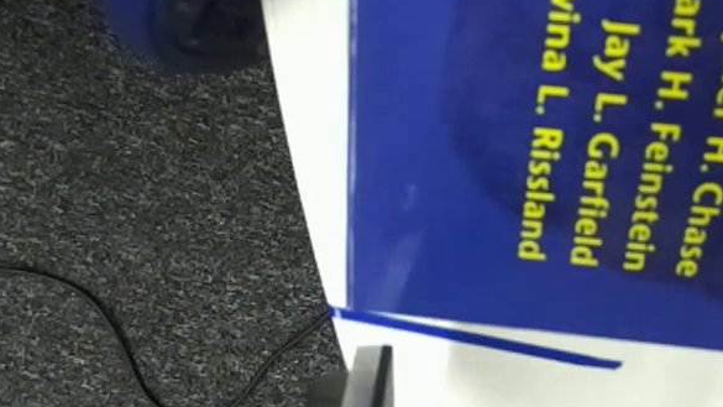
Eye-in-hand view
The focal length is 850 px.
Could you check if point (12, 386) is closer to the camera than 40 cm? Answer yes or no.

No.

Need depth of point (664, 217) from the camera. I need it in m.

0.128 m.

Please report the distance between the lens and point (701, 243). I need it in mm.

129 mm.

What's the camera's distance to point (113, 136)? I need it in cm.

92.5 cm.

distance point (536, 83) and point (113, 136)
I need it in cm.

85.0 cm.

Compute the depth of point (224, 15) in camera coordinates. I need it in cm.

19.1 cm.

